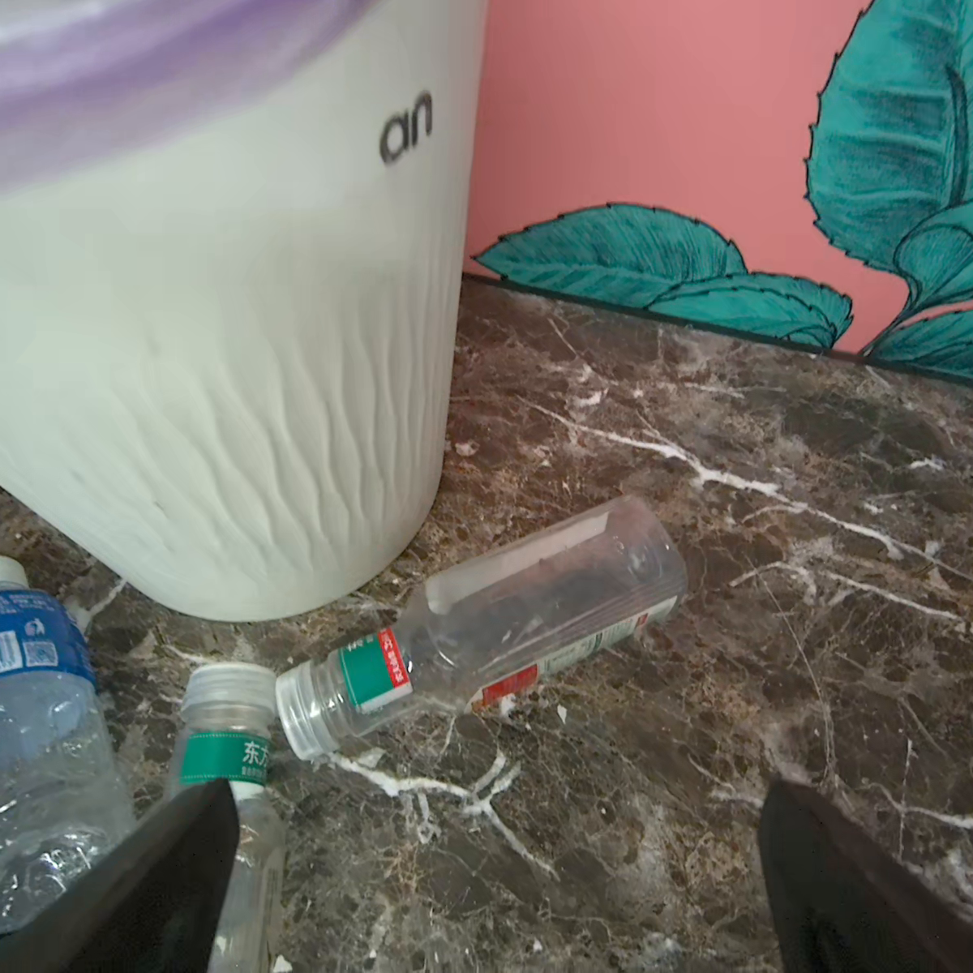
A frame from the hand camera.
Which side of the image centre is crowded by the bin near x=195, y=354, left or right?
[1] right
[2] left
2
Because of the bin near x=195, y=354, which side of the frame is the risky lane, right or left?
[1] left
[2] right
1
